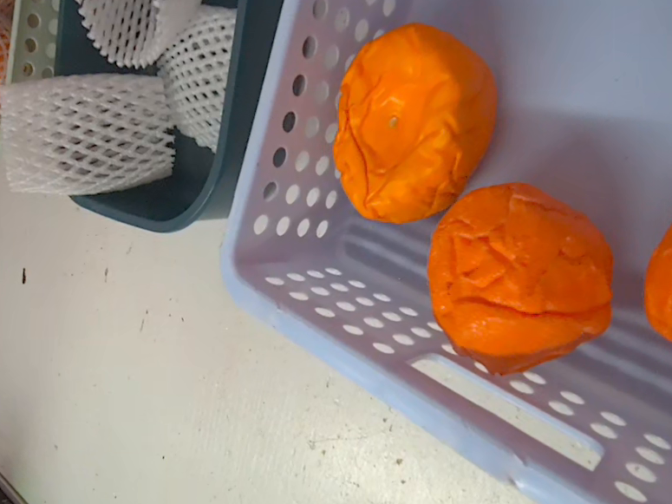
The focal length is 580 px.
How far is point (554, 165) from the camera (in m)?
0.248
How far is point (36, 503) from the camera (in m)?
0.543
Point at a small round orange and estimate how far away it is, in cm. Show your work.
Location: (518, 257)
Edges: (434, 307), (603, 238)
Size in pixels = sqrt((603 - 434)**2 + (307 - 238)**2) = 183 px
Physical size ~ 6.3 cm
Distance from the camera = focal length * physical size / size in pixels = 580 * 6.3 / 183 = 20.0 cm
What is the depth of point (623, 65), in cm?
23.0
